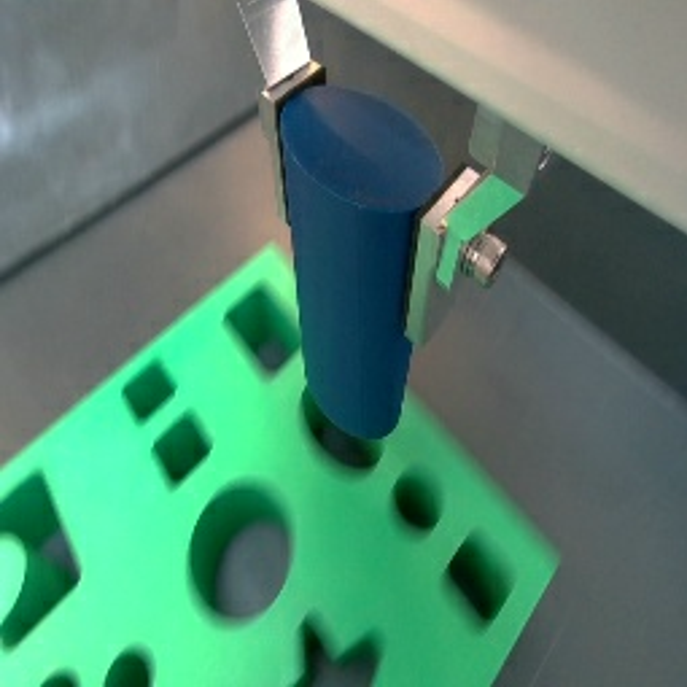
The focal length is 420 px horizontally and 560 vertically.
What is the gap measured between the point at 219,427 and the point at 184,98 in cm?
30.5

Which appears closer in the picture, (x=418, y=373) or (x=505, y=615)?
(x=505, y=615)

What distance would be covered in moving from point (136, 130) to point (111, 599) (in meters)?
0.33

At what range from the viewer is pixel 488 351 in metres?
0.32

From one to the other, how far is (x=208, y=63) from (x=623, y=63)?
1.499ft

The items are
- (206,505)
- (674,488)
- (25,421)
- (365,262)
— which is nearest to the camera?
(365,262)

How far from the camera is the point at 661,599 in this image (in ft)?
0.79

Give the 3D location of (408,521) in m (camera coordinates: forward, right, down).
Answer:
(0.254, 0.039, 0.081)

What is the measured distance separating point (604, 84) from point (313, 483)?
0.19 metres

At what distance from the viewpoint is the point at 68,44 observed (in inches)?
14.83

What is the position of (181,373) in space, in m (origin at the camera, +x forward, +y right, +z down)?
(0.254, -0.098, 0.014)

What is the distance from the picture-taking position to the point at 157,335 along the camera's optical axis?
328mm

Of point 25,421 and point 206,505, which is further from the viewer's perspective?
point 25,421

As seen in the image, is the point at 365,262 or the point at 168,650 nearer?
the point at 365,262

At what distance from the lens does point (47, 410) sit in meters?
0.30

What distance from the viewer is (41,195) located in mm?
368

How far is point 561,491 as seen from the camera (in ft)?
0.88

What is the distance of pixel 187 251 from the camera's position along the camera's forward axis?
0.37 m

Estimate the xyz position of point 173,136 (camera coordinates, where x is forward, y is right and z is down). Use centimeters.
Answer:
(42.0, -17.2, -15.8)

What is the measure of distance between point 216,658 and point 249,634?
0.02 m

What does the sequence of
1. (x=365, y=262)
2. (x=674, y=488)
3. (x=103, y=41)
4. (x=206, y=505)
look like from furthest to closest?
(x=103, y=41) > (x=674, y=488) > (x=206, y=505) > (x=365, y=262)

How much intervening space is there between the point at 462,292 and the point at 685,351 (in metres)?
0.15

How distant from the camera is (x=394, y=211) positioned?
0.11 meters
